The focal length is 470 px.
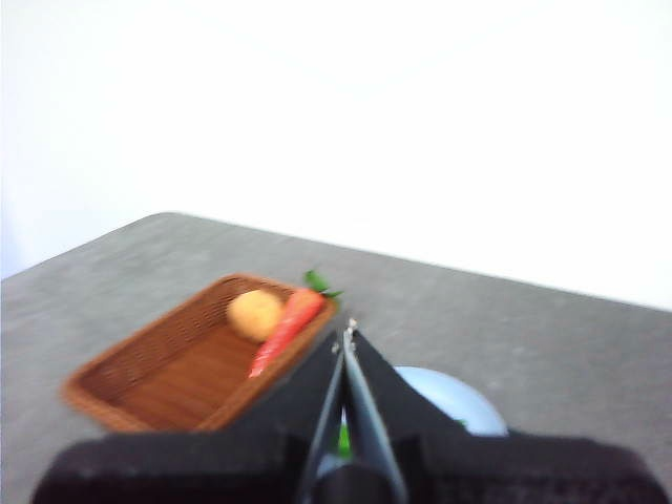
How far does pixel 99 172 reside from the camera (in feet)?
3.647

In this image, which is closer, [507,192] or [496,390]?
[496,390]

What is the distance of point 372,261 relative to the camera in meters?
0.869

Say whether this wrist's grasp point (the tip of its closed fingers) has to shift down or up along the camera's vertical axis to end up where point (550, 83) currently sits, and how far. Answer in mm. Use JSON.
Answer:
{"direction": "up", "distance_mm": 257}

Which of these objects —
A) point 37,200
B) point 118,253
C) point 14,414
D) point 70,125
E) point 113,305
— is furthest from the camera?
point 37,200

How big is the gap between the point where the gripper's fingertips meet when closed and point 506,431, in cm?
44.3

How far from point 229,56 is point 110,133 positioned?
1.235ft

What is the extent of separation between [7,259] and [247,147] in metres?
0.932

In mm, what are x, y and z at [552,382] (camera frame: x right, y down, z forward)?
(253, 161, 577)

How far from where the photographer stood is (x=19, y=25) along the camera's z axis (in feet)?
3.285

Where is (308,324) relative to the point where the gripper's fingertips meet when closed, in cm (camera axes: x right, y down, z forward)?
(-4.7, 6.6, 48.3)

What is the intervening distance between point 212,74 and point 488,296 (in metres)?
0.633

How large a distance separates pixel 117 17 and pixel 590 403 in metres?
1.012

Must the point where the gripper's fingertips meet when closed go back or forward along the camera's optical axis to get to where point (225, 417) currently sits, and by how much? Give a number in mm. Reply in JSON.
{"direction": "forward", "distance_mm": 343}

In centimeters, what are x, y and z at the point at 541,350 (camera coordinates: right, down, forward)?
(26.1, 13.2, 63.1)

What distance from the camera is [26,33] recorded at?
100.2 cm

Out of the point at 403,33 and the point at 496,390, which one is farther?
the point at 403,33

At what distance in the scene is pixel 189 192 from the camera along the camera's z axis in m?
1.039

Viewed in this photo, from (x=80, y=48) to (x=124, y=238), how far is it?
15.61 inches

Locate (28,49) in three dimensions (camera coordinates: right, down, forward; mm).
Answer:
(-680, -433, 1018)

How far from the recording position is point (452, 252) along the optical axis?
830mm

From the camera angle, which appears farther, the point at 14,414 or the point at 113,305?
the point at 113,305

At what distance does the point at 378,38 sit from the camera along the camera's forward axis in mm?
722

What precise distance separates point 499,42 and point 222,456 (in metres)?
0.711

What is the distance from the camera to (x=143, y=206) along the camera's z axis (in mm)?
1115

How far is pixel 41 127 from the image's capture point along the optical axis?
43.37 inches

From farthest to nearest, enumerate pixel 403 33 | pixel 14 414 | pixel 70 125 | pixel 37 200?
pixel 37 200 > pixel 70 125 > pixel 403 33 > pixel 14 414
